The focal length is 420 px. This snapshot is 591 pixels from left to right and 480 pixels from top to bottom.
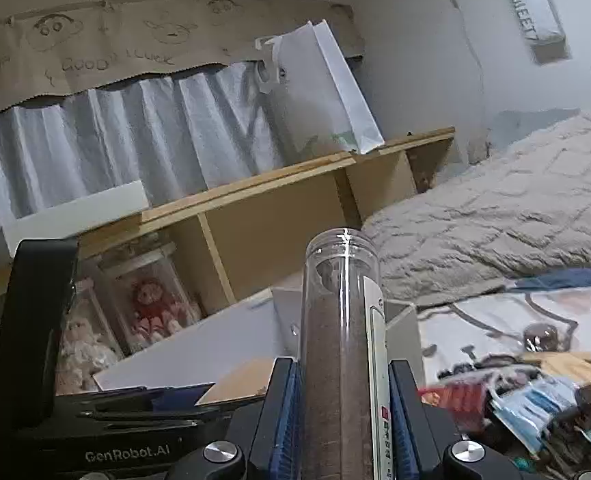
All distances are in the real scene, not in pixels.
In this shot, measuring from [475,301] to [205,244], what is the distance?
51.1cm

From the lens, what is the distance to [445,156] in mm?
1480

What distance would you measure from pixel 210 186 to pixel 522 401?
1.012m

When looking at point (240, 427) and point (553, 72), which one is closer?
point (240, 427)

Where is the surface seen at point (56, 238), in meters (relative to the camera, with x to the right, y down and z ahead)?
(-0.377, -0.008, 0.588)

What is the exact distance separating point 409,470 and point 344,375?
0.031 metres

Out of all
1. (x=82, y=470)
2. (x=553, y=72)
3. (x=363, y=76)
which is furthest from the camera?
(x=363, y=76)

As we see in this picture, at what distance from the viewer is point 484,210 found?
774 mm

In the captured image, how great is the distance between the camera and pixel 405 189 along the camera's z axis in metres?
1.250

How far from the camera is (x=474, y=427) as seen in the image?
0.311 m

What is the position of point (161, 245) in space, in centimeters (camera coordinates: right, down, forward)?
(-26.5, 0.8, 80.7)

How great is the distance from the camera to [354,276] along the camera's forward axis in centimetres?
11.9

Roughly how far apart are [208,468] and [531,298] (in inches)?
24.77

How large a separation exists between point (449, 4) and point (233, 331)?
1.319m

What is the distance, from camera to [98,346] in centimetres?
73.3

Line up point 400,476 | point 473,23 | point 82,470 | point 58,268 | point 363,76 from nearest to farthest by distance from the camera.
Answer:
point 400,476 < point 82,470 < point 58,268 < point 473,23 < point 363,76

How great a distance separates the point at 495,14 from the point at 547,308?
3.586 ft

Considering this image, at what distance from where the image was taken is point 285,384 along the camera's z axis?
0.337 ft

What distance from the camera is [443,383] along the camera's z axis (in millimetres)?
387

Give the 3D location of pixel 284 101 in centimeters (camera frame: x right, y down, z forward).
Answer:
(-3.6, -39.0, 114.9)

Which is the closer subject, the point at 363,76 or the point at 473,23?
the point at 473,23

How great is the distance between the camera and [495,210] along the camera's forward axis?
76.4 centimetres

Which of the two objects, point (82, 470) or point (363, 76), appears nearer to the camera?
point (82, 470)
